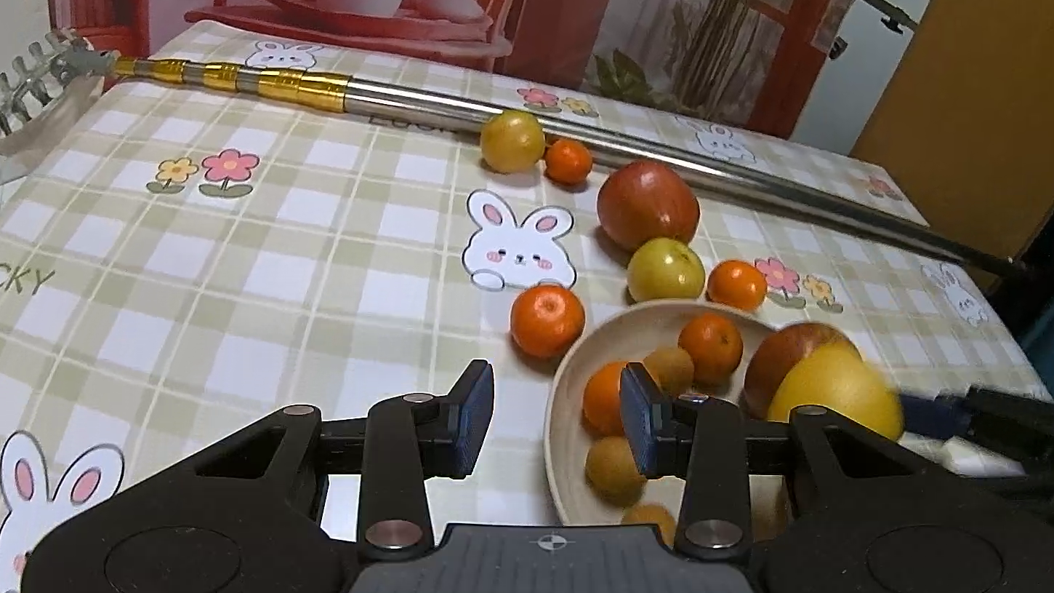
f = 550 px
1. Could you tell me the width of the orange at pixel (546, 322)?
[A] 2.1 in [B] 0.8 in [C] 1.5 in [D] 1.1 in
C
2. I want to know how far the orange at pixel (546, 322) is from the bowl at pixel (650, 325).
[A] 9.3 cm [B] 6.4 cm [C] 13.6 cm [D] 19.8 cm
B
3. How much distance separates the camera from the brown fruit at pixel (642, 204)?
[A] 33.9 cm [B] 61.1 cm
A
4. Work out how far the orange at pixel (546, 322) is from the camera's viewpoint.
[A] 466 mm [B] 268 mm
B
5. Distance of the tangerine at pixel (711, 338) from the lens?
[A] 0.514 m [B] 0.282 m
B
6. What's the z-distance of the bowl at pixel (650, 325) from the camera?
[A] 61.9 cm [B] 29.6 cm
B
